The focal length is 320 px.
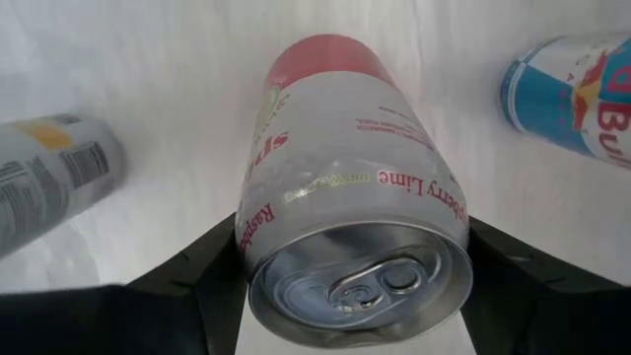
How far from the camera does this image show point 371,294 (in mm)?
83

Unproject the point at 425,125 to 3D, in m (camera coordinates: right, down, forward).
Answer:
(0.065, -0.030, 0.187)

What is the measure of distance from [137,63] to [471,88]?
0.633ft

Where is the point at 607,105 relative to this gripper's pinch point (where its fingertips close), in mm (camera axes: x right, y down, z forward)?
(100, -46, 10)

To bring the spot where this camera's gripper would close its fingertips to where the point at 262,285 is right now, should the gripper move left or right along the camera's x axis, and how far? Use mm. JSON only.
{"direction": "left", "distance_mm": 23}

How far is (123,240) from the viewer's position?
0.220 metres

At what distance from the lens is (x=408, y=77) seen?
180 millimetres

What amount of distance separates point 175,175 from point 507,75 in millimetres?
206

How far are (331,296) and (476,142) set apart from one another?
151mm

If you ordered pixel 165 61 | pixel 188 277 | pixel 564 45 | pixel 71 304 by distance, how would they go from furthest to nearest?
pixel 165 61
pixel 564 45
pixel 188 277
pixel 71 304

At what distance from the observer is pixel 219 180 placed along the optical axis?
20.4 centimetres

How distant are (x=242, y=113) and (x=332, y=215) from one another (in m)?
0.141

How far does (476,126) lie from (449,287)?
13.3cm

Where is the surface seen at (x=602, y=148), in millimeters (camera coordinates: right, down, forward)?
(115, -11, 126)

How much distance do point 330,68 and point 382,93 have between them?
0.021 meters

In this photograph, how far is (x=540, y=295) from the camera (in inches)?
2.48

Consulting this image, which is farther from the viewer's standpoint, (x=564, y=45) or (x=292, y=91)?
(x=564, y=45)

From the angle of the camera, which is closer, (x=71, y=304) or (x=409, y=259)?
(x=71, y=304)

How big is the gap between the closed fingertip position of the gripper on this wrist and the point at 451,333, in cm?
17.9

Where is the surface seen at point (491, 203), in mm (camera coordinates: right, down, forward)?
(111, 17, 200)

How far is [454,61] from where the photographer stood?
0.176 m

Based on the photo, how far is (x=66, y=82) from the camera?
0.189 m

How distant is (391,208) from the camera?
0.218 feet

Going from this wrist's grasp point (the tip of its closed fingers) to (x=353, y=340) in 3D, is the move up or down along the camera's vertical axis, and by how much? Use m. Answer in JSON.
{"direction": "down", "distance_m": 0.030}

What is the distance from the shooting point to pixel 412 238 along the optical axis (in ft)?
0.233

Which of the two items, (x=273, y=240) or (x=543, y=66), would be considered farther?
(x=543, y=66)

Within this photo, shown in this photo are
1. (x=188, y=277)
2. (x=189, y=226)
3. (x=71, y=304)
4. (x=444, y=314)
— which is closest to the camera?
(x=71, y=304)
